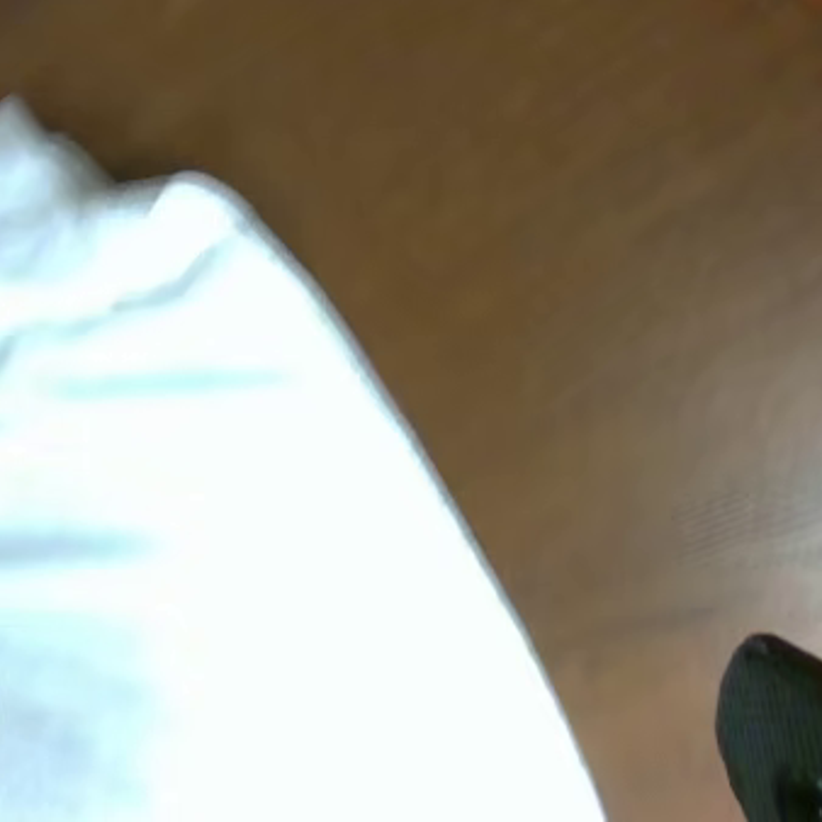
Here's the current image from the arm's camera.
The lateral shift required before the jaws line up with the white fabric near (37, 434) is 12 centimetres to the left.
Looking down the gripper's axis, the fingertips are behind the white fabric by 20 centimetres.
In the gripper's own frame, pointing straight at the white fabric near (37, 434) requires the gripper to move down.
